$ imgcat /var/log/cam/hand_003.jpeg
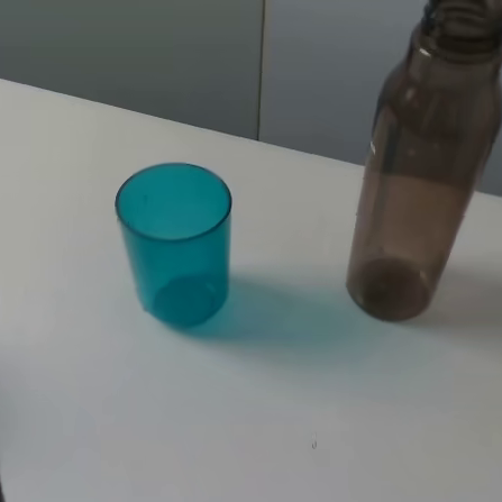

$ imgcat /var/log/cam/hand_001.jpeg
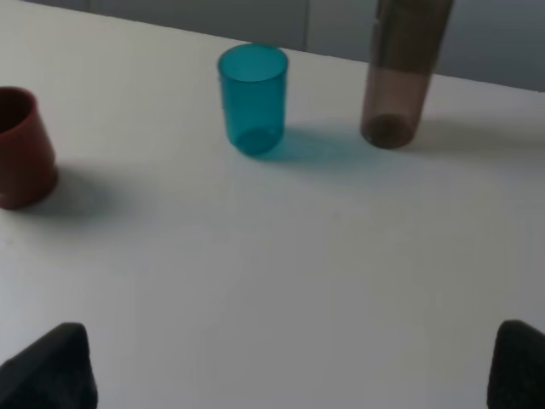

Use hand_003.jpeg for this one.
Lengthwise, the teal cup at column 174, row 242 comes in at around 4.5 inches.
